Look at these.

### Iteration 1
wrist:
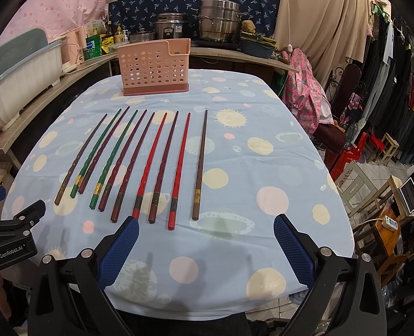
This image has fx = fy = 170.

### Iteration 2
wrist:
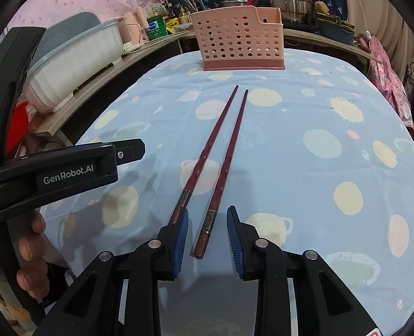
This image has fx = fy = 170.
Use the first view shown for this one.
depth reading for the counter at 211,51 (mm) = 767
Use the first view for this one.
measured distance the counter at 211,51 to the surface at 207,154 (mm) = 810
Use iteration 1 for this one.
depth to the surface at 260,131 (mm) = 308
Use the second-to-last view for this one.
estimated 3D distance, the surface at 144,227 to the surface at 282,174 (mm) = 208
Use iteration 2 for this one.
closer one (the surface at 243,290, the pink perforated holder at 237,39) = surface at 243,290
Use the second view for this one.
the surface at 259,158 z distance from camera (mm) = 158
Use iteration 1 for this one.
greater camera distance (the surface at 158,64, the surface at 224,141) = surface at 158,64
